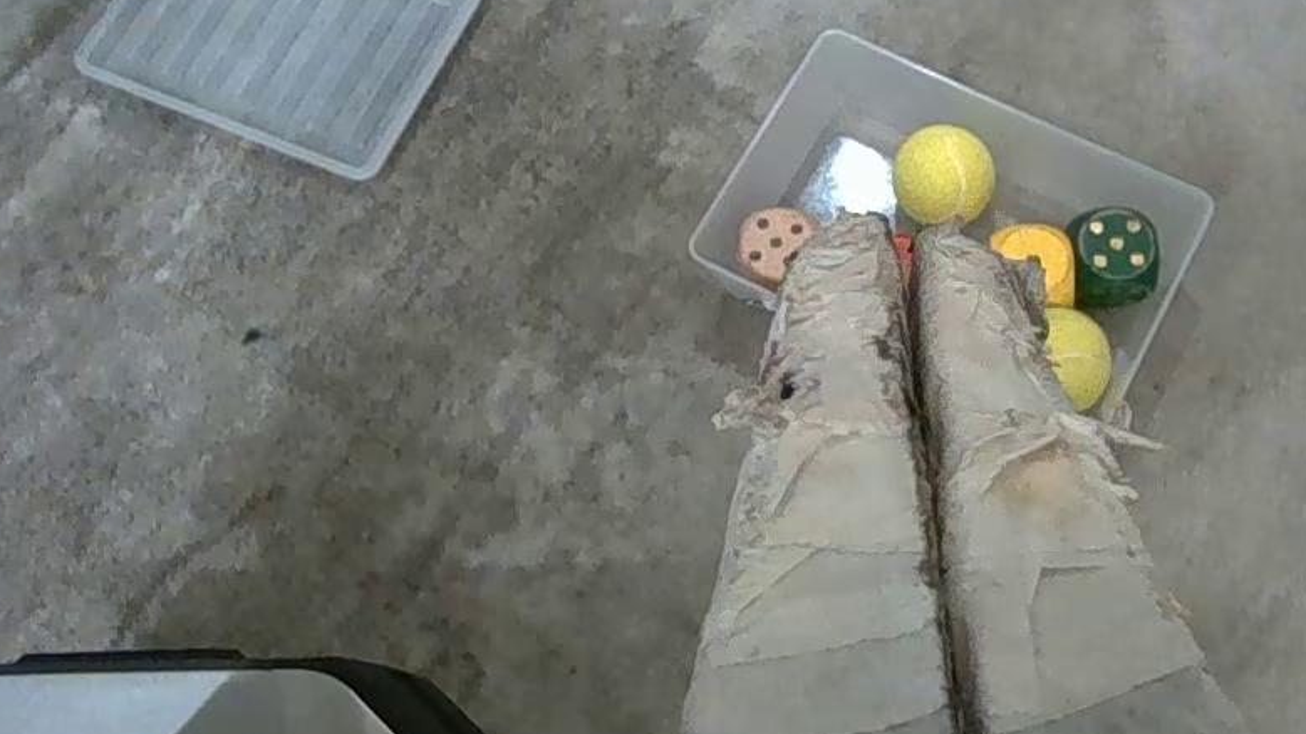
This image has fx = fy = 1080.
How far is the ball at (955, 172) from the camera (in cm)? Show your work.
Real span ≈ 6.2 cm
Edges: (894, 178), (992, 169)
Span in the image = √((992 - 894)² + (178 - 169)²) = 98 px
Distance = focal length · real span / span in the image = 1080 · 6.2 / 98 = 68.3 cm
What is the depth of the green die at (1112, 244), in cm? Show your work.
Real span ≈ 5.7 cm
Edges: (1108, 208), (1121, 303)
Span in the image = √((1121 - 1108)² + (303 - 208)²) = 96 px
Distance = focal length · real span / span in the image = 1080 · 5.7 / 96 = 64.1 cm
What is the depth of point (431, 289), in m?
0.73
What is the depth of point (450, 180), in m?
0.76
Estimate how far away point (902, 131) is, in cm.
72.7
